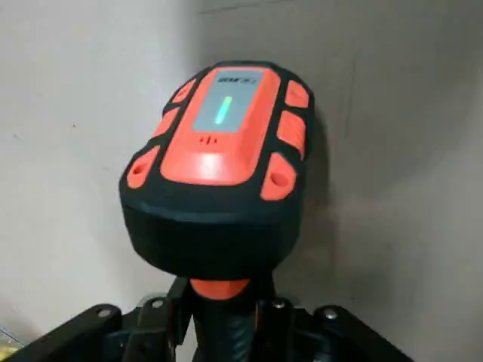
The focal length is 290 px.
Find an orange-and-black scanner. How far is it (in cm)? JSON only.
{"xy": [212, 188], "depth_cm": 9.0}
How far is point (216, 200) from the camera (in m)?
0.087
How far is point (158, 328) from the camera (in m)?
0.091
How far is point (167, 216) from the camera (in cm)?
8.4
